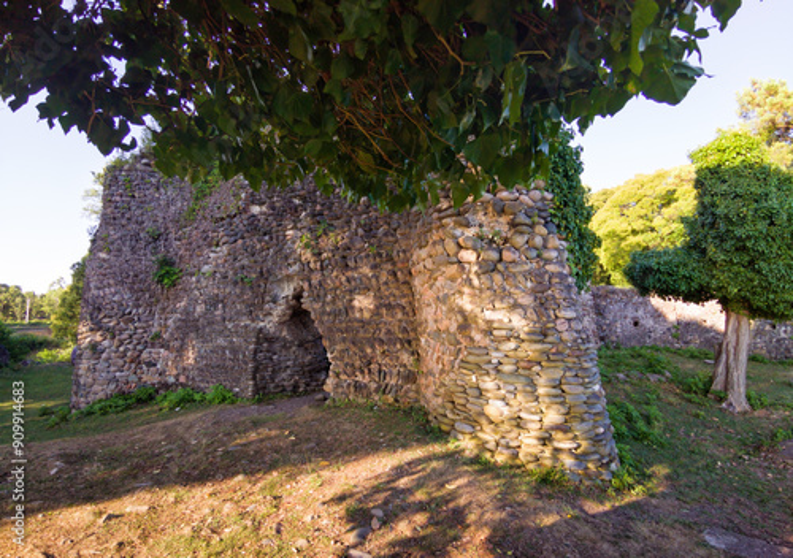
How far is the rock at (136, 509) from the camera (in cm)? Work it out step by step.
Endpoints: (124, 510), (150, 509)
Physical span ~ 23.4 cm
Span in pixels = sqrt((150 - 124)**2 + (510 - 509)**2) = 26 px
Focal length ~ 390 px
Distance from the camera = focal length * physical span / span in pixels = 390 * 23.4 / 26 = 351.0 cm
